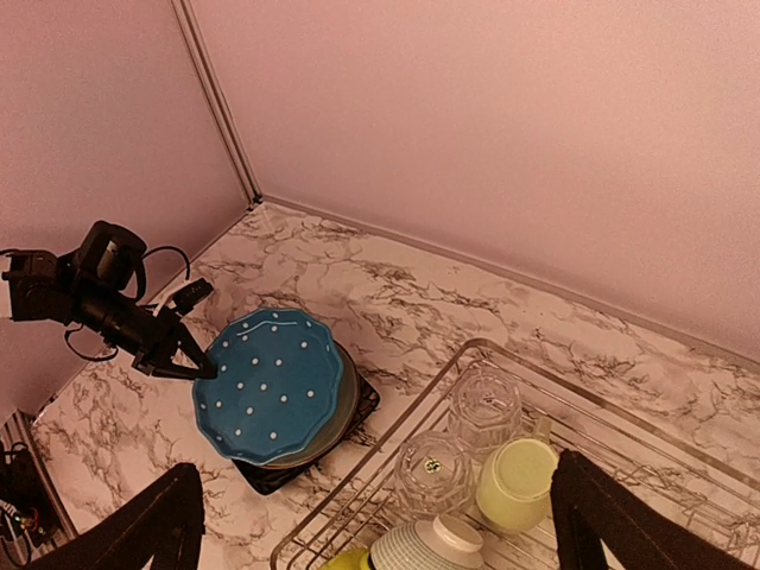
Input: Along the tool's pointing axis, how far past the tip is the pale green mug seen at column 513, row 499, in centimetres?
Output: 11.0 centimetres
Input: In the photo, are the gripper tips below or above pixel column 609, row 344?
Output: below
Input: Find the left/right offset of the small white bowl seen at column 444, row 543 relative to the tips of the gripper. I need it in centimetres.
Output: 5.8 centimetres right
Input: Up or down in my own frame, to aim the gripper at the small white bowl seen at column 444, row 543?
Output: down
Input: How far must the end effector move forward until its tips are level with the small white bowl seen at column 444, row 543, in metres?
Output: 0.097 metres
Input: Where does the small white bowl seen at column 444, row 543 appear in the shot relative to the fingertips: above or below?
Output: below
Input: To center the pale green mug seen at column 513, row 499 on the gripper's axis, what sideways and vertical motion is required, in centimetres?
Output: 11.0 centimetres right / 18.7 centimetres down
